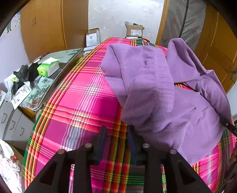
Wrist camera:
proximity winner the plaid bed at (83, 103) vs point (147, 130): point (147, 130)
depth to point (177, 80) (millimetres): 171
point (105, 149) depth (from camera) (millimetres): 113
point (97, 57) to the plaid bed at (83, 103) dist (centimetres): 19
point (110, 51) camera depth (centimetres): 16
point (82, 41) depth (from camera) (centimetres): 90
